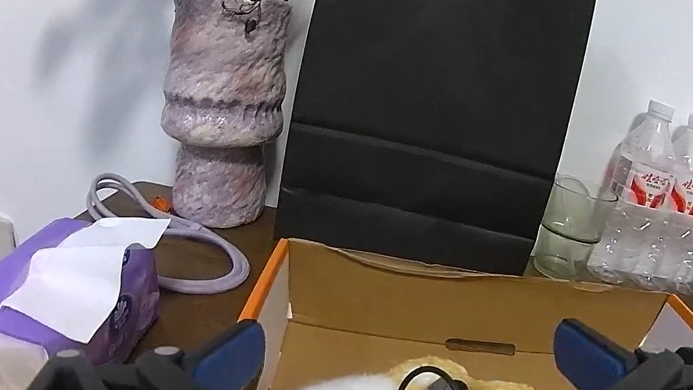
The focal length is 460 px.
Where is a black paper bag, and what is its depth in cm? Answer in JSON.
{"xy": [438, 81], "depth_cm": 40.0}
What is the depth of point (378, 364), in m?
0.317
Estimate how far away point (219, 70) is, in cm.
38.4
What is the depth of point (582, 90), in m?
0.498
